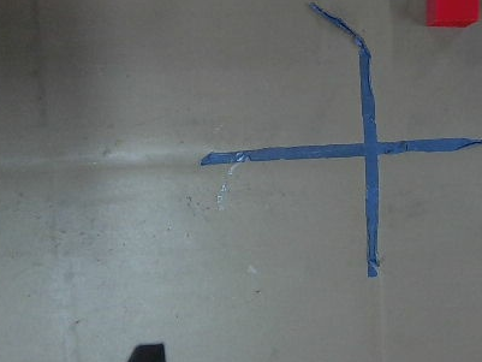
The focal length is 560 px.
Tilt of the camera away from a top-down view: 10 degrees
